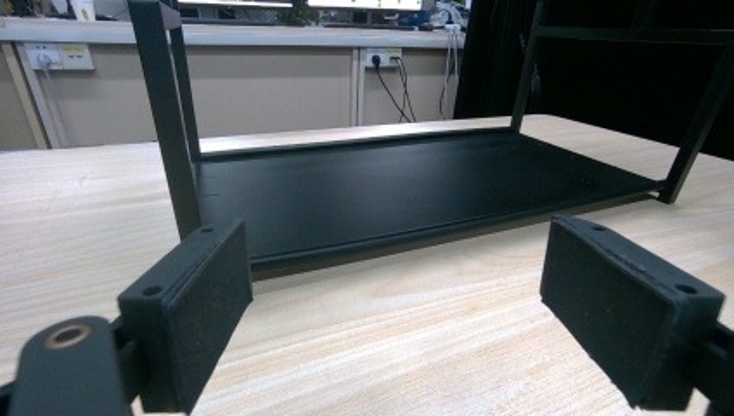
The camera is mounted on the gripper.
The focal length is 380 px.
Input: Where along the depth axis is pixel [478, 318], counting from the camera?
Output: 21.9 cm
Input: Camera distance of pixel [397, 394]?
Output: 17.0 cm
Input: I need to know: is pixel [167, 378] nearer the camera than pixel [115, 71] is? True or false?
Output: true
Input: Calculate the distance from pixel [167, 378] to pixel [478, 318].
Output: 18.5 cm
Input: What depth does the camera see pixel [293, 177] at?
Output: 36.5 cm
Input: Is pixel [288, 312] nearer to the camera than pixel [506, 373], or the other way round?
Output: pixel [506, 373]
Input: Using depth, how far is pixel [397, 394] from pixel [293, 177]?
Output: 24.2 cm
